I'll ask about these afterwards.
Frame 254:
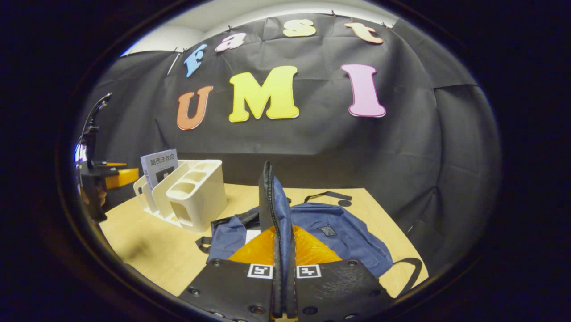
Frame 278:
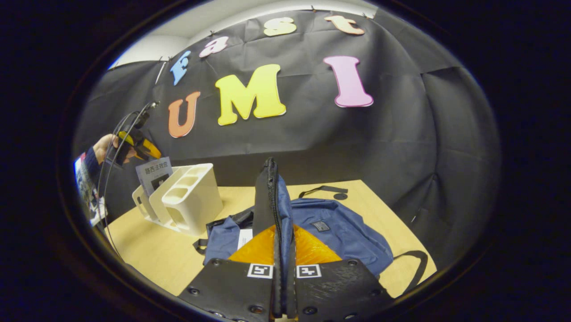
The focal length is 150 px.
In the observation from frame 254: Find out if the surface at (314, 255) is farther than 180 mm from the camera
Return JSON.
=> {"estimate": false}
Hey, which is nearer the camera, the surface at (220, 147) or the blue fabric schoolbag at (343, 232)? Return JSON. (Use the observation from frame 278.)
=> {"estimate": "blue fabric schoolbag at (343, 232)"}
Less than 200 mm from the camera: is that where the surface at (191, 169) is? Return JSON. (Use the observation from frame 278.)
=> {"estimate": false}
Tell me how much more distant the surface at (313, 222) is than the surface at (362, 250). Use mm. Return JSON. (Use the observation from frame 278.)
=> {"estimate_mm": 130}
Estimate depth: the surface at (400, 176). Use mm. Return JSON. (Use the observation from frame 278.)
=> {"estimate_mm": 577}
